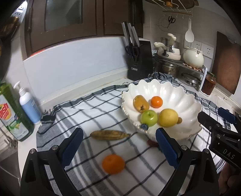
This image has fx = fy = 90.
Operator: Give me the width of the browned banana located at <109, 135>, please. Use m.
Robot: 0.027m
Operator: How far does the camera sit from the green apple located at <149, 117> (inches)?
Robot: 9.3in
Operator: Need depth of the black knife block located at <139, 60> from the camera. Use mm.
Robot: 437mm
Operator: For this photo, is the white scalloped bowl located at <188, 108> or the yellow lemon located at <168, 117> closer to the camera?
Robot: The yellow lemon
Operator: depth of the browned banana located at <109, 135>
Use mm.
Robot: 223mm
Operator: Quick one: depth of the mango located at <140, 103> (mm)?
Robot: 287mm
